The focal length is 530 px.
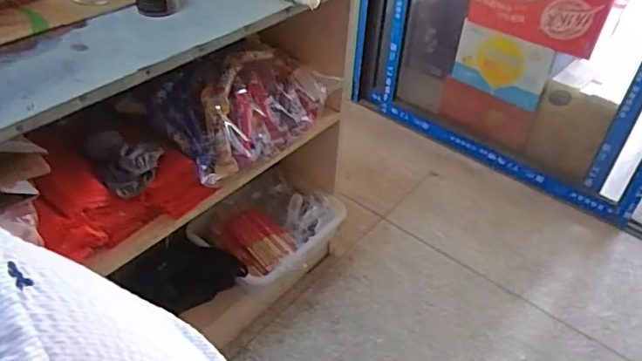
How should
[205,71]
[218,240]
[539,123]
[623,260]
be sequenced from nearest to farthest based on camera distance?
[205,71], [218,240], [623,260], [539,123]

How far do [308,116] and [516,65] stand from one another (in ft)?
3.010

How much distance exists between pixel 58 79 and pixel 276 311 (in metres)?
0.866

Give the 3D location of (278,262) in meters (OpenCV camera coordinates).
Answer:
(-0.091, 0.175, 1.140)

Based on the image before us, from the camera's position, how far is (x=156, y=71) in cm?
70.1

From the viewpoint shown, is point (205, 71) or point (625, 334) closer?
point (205, 71)

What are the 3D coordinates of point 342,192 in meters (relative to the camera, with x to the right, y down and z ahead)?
(0.065, 0.036, 1.626)

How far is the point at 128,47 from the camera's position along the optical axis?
2.359 ft

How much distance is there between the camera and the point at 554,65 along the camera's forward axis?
64.26 inches

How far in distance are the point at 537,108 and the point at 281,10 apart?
3.786 feet

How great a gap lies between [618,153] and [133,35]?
140.9cm

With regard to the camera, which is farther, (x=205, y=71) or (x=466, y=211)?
(x=466, y=211)

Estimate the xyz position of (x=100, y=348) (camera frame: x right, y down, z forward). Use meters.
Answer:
(-0.073, 0.056, 0.176)

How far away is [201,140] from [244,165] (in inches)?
3.50

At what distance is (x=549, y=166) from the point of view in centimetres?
172.1

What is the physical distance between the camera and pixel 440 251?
152.7cm

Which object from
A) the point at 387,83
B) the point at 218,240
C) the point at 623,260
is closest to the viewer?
the point at 218,240

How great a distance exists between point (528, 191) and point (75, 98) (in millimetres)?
1419

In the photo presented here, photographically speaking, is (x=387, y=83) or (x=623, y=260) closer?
(x=623, y=260)

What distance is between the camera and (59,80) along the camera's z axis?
0.648 meters

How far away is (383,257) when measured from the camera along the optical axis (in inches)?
59.03

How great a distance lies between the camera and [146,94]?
97.0cm

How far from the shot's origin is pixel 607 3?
1448mm
